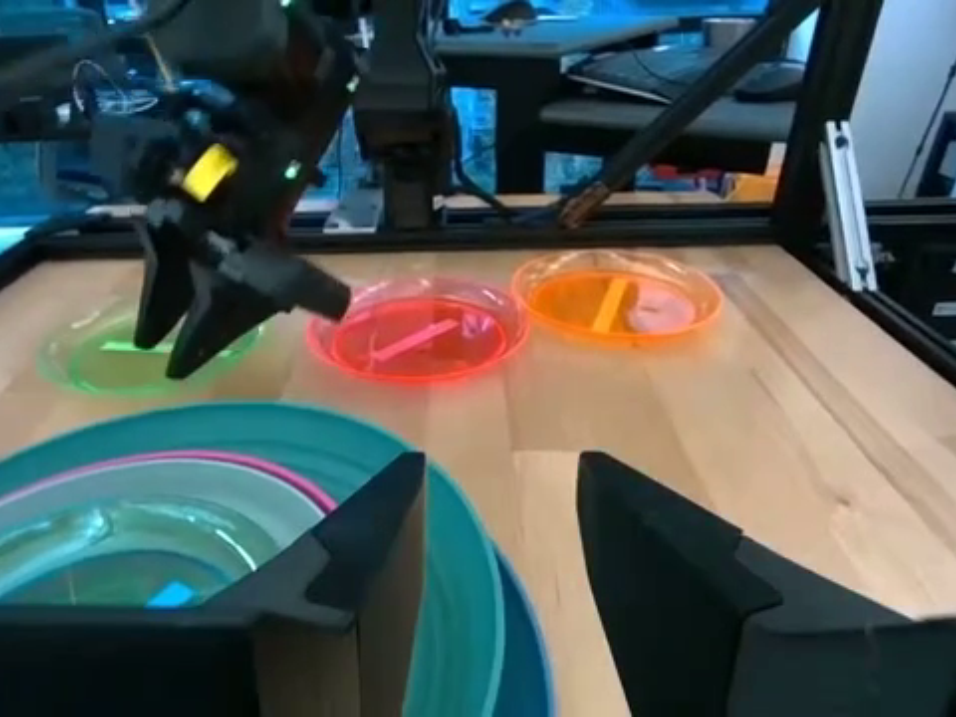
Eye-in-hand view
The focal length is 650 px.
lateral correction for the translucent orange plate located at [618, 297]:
right
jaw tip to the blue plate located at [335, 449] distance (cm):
21
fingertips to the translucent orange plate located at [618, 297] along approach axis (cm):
41
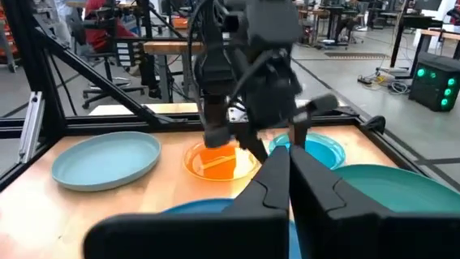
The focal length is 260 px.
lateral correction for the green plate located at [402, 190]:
right
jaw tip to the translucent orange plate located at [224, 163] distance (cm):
40
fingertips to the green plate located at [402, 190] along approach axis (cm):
26
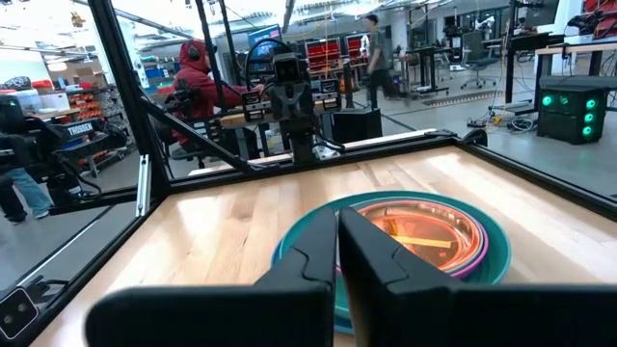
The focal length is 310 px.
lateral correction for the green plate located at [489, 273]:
right
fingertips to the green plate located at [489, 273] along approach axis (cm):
13
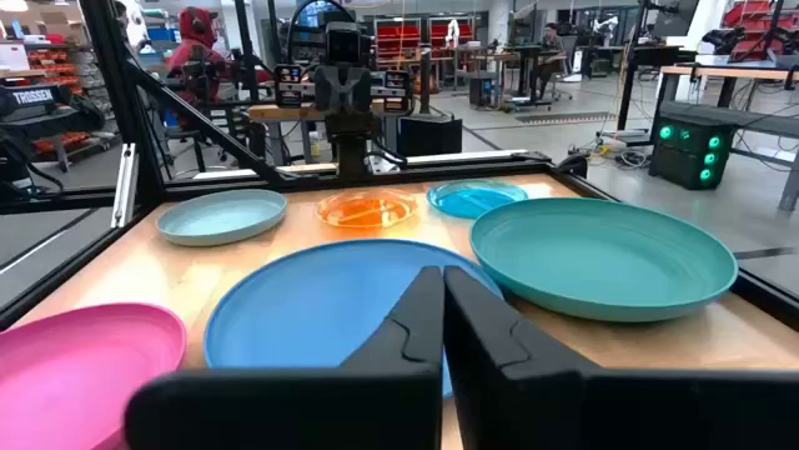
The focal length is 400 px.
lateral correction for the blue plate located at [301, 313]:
left
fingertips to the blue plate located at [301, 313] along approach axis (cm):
22
